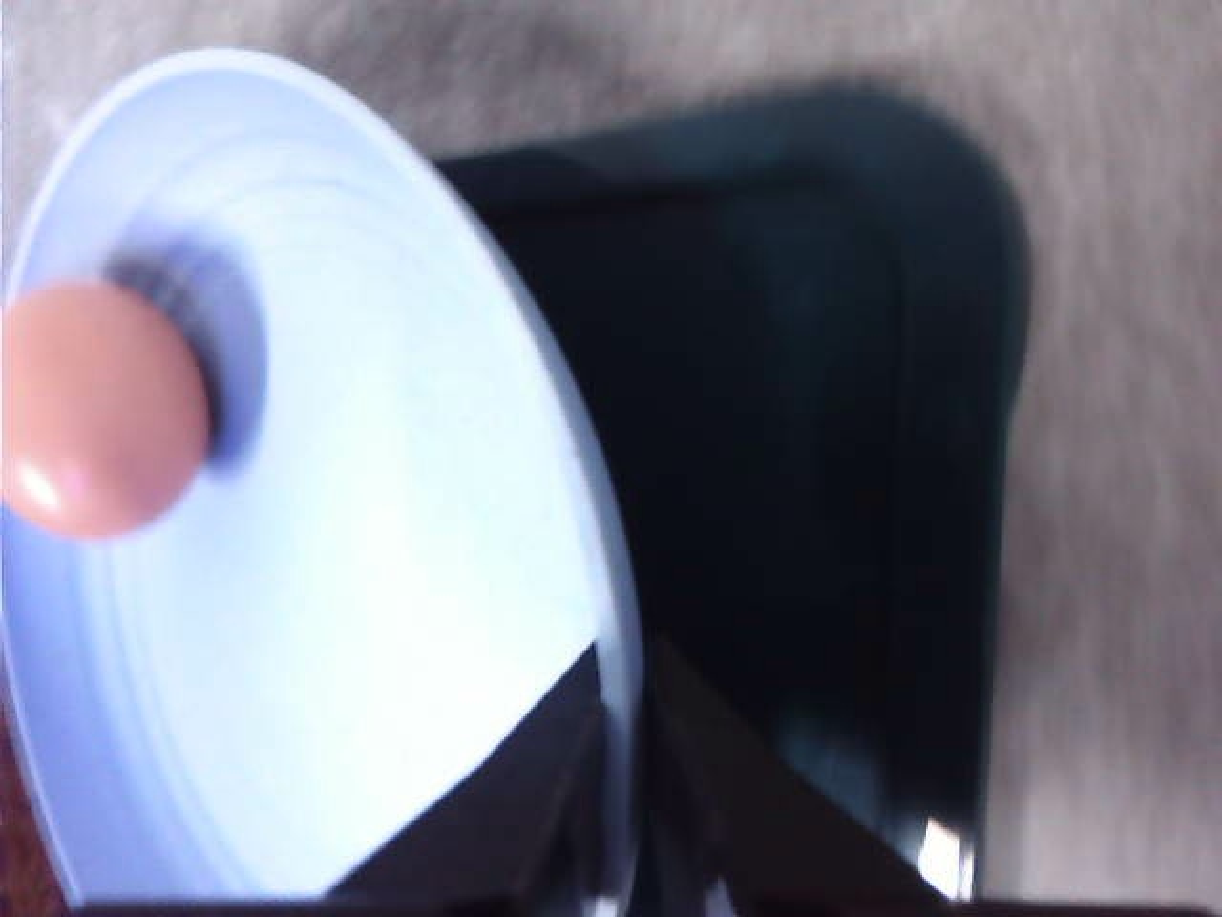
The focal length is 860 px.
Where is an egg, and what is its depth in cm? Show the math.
Location: (96, 434)
Endpoints: (105, 281), (105, 535)
Apparent size = 535 - 281 = 254 px
Physical size ~ 5.1 cm
Distance from the camera = focal length * physical size / apparent size = 860 * 5.1 / 254 = 17.3 cm
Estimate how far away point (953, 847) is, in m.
0.110
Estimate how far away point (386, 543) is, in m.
0.160
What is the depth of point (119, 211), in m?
0.175
